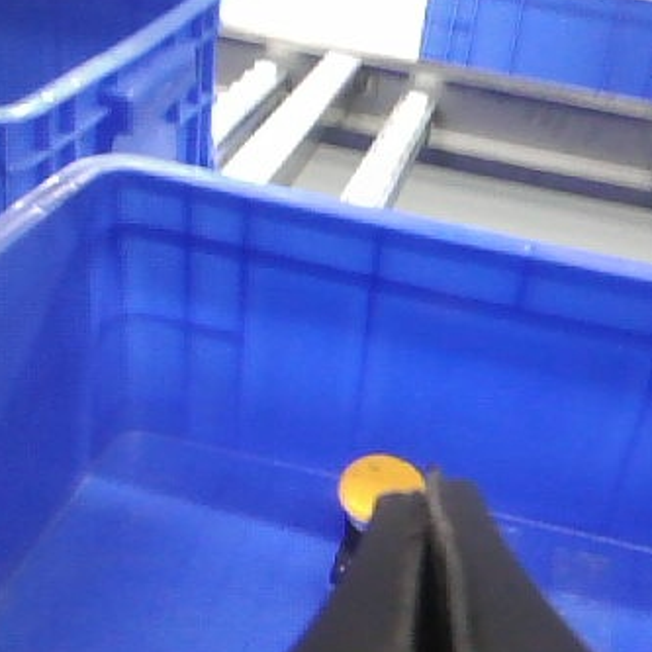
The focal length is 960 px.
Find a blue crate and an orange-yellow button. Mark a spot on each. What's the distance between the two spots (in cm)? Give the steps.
Blue crate: pixel (496, 22), depth ≈ 143.7 cm
Orange-yellow button: pixel (378, 474), depth ≈ 41.9 cm
Difference in the image plane ≈ 50.4 cm
Depth difference = 143.7 − 41.9 = 101.8 cm
Total distance = √(difference in the image plane² + depth difference²) = √(50.4² + 101.8²) = 113.6 cm
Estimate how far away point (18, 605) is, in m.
0.423
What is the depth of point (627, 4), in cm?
140.6
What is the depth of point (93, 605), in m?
0.430
